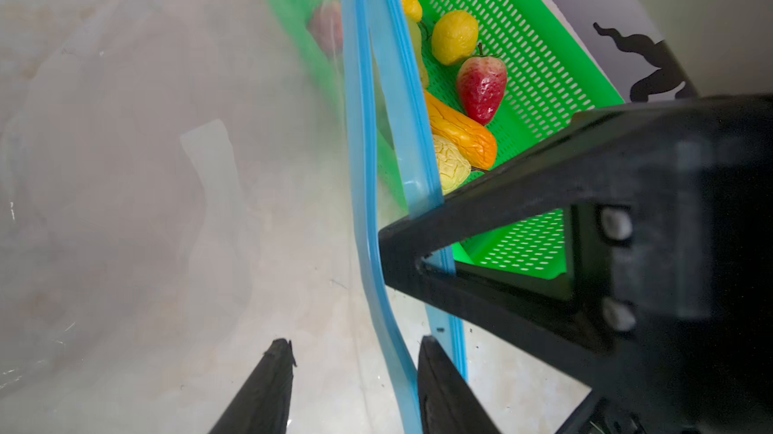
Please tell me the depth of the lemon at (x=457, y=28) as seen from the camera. 34.7 cm
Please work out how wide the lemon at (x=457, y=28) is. 5.4 cm
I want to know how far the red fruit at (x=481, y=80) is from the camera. 34.1 cm
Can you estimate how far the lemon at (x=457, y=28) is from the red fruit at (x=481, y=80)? 6.4 cm
